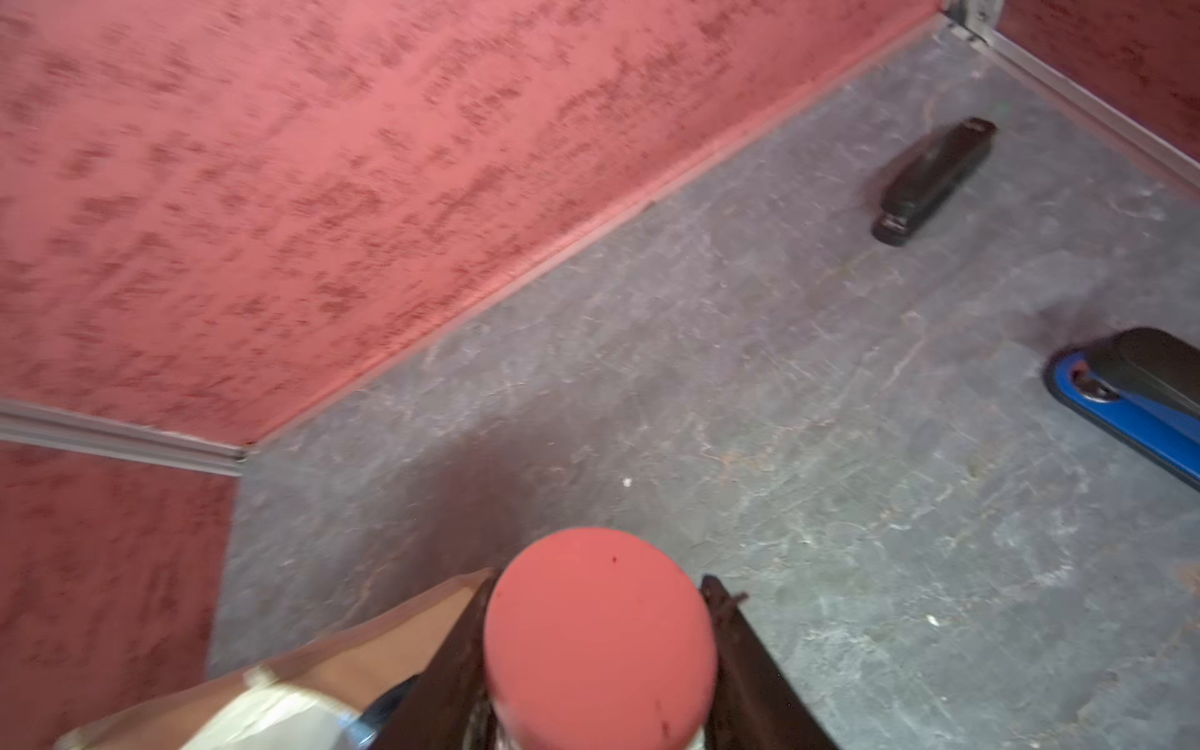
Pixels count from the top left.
### To slide the pink hourglass away from the black stapler, which way do I push it, left or right, from the camera's view?
left

### Suppose the frame gets spun around a half turn. Would the pink hourglass then be to the left or right of the black stapler?
right

### If the picture were mirrored top-to-bottom, would the black stapler then sit nearer the bottom edge than the pink hourglass?
yes

